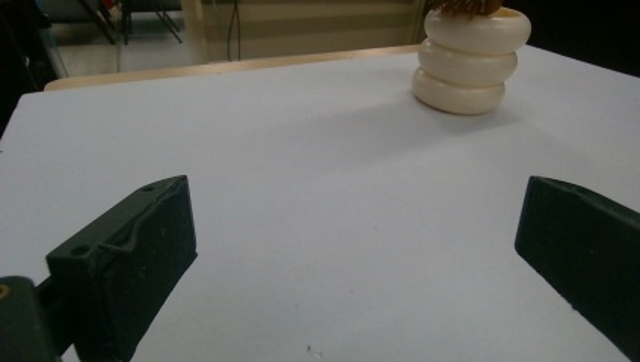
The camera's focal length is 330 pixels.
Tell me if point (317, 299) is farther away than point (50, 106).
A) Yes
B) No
B) No
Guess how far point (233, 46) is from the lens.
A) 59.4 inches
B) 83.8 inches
A) 59.4 inches
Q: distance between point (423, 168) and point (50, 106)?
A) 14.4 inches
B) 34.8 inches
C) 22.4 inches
A) 14.4 inches
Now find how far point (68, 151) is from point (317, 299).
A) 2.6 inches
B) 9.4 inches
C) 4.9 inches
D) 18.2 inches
B) 9.4 inches
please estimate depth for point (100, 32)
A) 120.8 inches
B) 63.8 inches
A) 120.8 inches
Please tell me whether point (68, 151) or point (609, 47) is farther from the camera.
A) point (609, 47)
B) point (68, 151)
A) point (609, 47)
